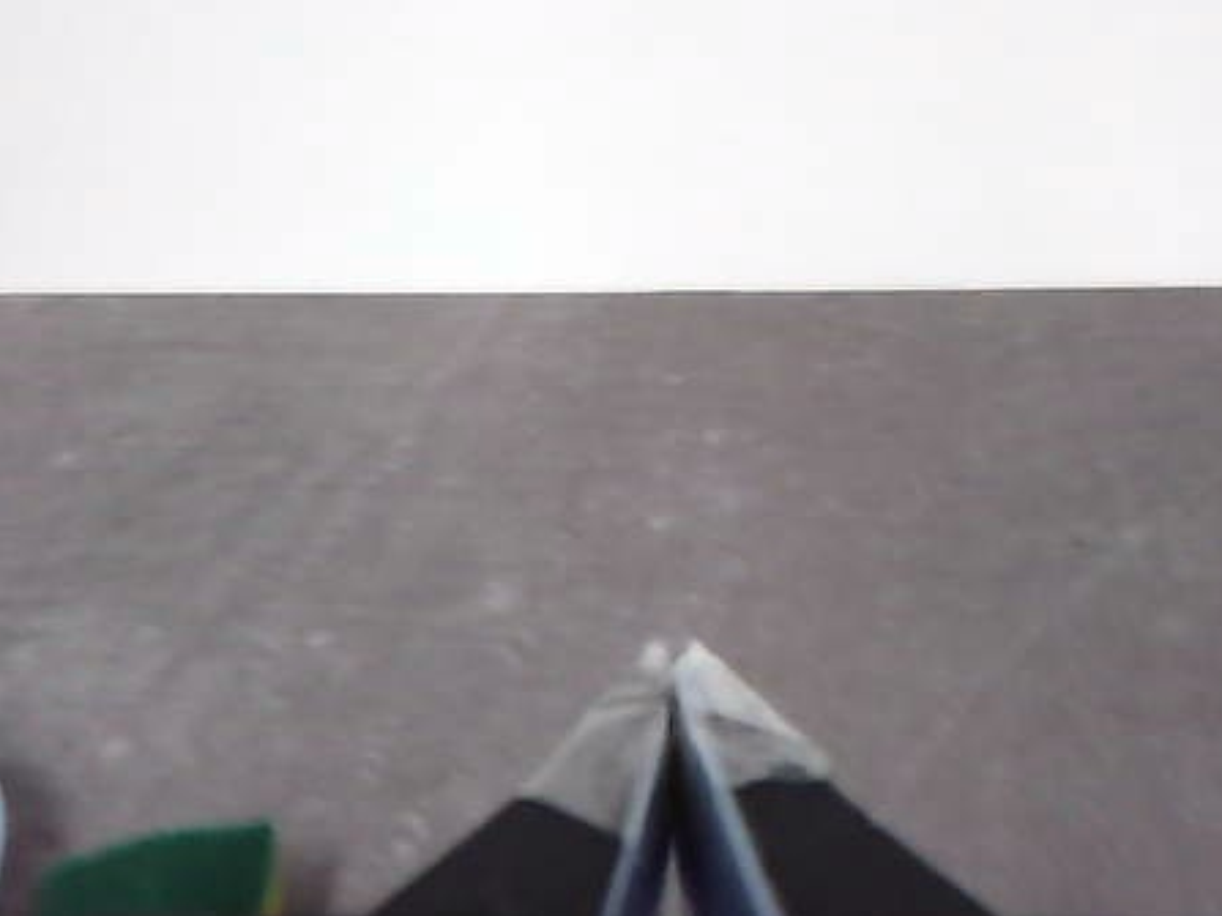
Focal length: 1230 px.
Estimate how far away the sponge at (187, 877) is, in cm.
35.2
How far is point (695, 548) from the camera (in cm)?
54.9
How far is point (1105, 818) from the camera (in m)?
0.401
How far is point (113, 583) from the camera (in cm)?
55.1
